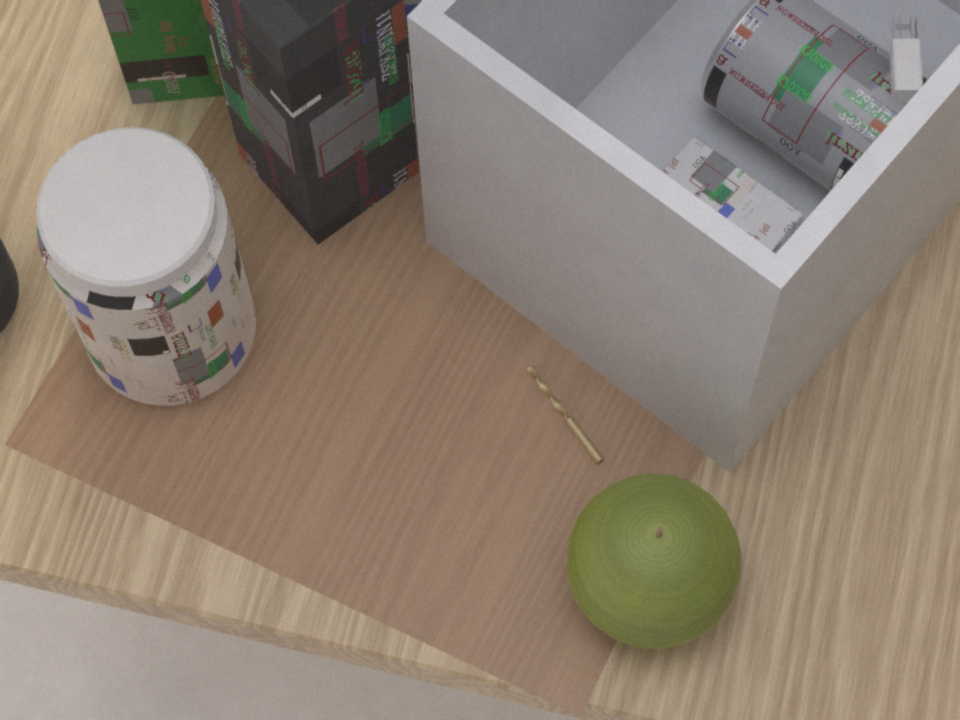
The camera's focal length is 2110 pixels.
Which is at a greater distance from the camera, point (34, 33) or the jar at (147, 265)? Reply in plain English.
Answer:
I think point (34, 33).
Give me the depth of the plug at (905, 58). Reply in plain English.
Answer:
Depth: 1043 millimeters.
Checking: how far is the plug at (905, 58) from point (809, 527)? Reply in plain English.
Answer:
I'd say 236 millimeters.
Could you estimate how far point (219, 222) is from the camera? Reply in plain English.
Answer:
Looks like 971 millimeters.
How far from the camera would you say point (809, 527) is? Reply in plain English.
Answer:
Looks like 1044 millimeters.
